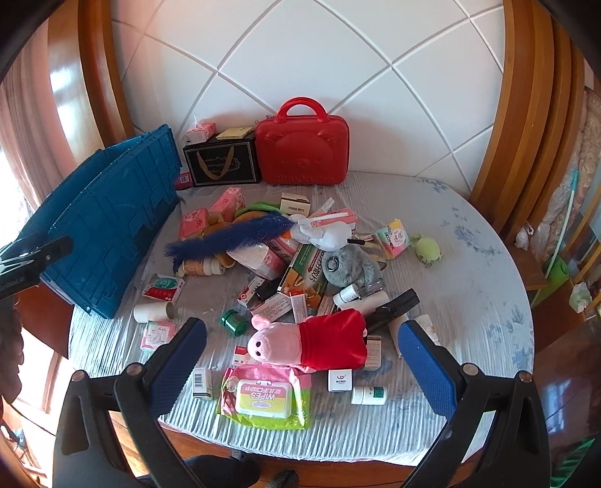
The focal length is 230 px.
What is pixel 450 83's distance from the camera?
0.523 meters

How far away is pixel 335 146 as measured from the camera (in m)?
0.651

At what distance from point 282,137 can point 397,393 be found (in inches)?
28.51

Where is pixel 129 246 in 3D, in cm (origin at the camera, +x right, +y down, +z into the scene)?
(-44.4, -1.8, 47.5)

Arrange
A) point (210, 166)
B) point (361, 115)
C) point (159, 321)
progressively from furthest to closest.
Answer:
point (210, 166) → point (361, 115) → point (159, 321)

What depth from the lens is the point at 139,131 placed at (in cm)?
75.6

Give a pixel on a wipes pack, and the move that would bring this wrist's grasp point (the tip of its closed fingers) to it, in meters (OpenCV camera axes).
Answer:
[267, 394], offset (-0.057, 0.199, 0.201)

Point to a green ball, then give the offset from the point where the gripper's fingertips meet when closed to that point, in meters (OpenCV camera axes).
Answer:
[428,250], offset (0.326, -0.045, 0.395)

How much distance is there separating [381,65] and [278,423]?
0.989 metres

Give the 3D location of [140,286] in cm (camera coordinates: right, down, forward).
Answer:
(-43.4, 9.0, 51.0)

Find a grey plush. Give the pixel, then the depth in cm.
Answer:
(353, 267), 42.9 cm

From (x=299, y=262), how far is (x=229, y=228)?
0.155 metres

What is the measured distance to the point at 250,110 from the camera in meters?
0.721

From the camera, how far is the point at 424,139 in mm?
721

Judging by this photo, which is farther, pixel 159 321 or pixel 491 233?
pixel 491 233

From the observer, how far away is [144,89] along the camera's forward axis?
1.983 feet

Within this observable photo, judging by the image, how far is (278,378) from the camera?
35.1cm

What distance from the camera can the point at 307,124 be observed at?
2.043 feet

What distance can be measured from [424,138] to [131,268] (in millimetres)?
1089

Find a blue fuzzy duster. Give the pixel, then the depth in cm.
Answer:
(233, 237), 43.6 cm

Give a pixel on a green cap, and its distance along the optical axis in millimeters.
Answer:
[233, 322], 424 millimeters

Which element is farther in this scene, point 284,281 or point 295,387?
point 284,281
